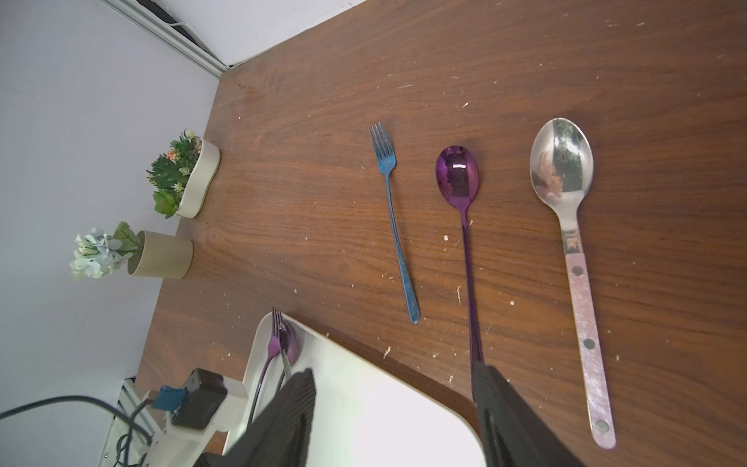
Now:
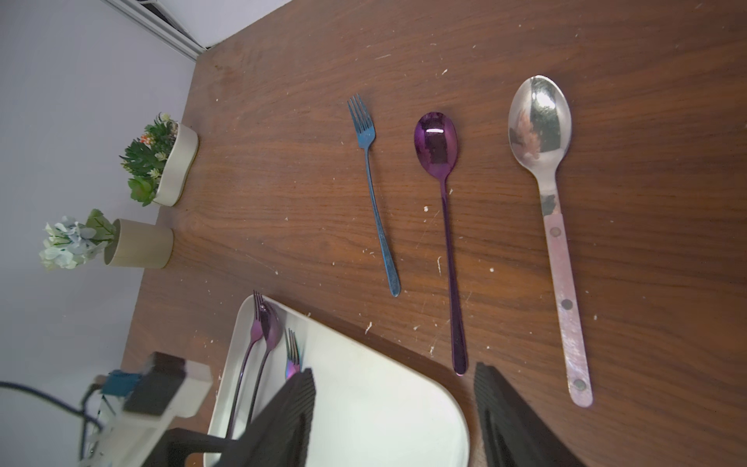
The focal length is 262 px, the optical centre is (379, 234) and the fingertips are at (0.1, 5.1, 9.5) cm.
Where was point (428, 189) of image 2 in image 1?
[448, 218]
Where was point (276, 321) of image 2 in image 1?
[295, 340]
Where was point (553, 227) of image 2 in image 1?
[575, 266]
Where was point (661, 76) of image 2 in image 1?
[683, 123]
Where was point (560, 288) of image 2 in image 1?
[582, 327]
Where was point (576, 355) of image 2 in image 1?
[598, 396]
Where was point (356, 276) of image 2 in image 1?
[375, 300]
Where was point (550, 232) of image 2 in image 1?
[572, 271]
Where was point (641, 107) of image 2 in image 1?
[663, 152]
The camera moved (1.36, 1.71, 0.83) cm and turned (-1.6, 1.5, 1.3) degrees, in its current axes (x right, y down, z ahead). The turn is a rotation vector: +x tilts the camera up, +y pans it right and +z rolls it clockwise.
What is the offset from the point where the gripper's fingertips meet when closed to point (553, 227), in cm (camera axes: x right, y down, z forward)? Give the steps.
Match in image 1: (575, 266)
Lens distortion: small, but non-square pixels can throw off triangulation
Depth by eye ≈ 18.1 cm
Right of the camera = (x - centre x) * depth / focal length = (553 - 379) * 18.1 / 262 = 12.0 cm
Down from the camera = (y - centre y) * depth / focal length = (227 - 234) * 18.1 / 262 = -0.5 cm
Offset = (right, down, depth) - fingertips = (12.0, -0.5, 18.1) - (0.1, 5.1, 9.5) = (11.9, -5.6, 8.6) cm
Between the fingers? no
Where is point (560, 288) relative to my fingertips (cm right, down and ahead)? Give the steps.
Match in image 1: (582, 327)
Lens distortion: small, but non-square pixels can throw off triangulation
Depth by eye ≈ 17.3 cm
Right of the camera ≈ 11.9 cm
Down from the camera ≈ 3.3 cm
Offset = (right, down, depth) - fingertips = (11.9, 3.3, 17.3) - (0.1, 5.1, 9.5) = (11.8, -1.8, 7.8) cm
Between the fingers? no
